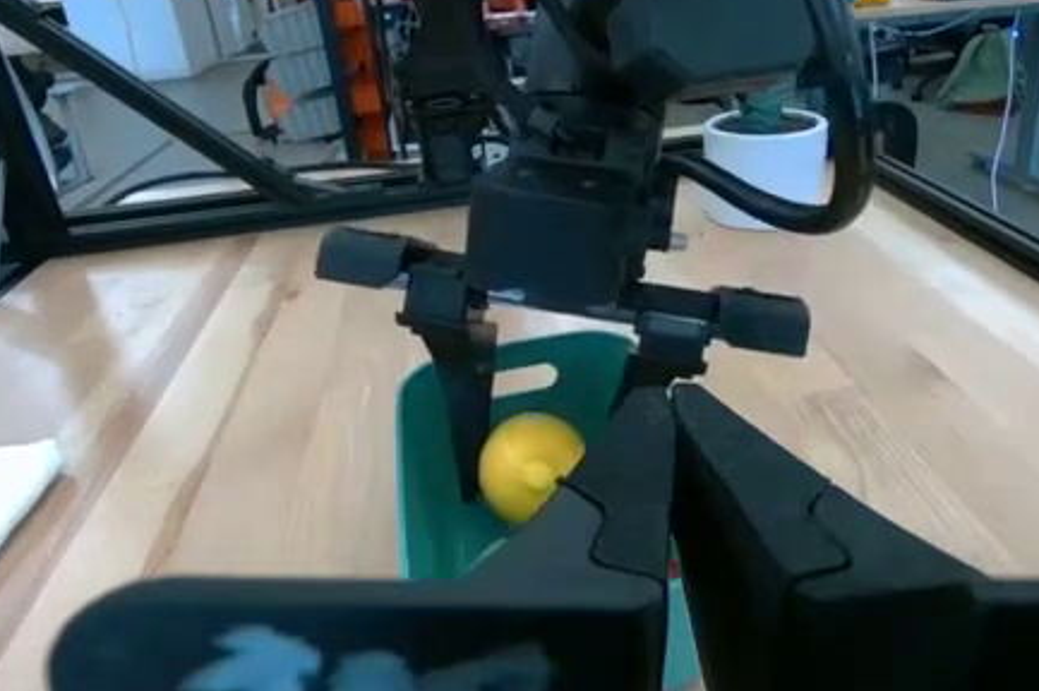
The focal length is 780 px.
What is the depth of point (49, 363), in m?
0.456
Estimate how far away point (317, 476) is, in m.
0.344
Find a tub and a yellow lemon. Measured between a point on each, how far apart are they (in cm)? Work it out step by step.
Tub: pixel (430, 478), depth ≈ 31.0 cm
Yellow lemon: pixel (531, 464), depth ≈ 28.7 cm
Offset in the image plane ≈ 4.4 cm
Depth offset = 31.0 - 28.7 = 2.3 cm
Distance = √(offset in the image plane² + depth offset²) = √(4.4² + 2.3²) = 5.0 cm
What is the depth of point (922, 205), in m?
0.580
